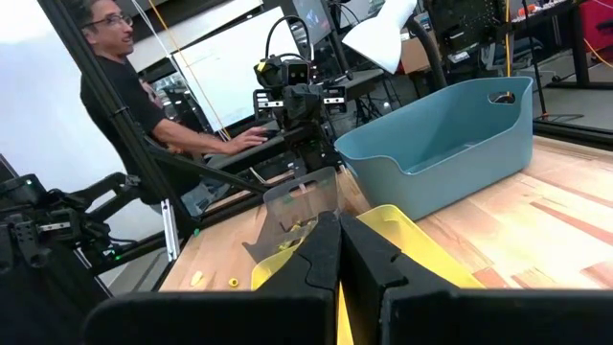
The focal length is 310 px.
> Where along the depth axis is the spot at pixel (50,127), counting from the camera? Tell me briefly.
Estimated at 2.25 metres.
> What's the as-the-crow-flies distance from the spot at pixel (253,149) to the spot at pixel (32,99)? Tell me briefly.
2.09 metres
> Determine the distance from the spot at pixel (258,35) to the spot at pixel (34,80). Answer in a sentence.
My estimate is 1.85 metres.
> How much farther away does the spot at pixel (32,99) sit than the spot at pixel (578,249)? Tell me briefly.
Around 1.89 metres, I think.
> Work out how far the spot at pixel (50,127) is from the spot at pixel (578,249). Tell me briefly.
Around 2.95 metres.
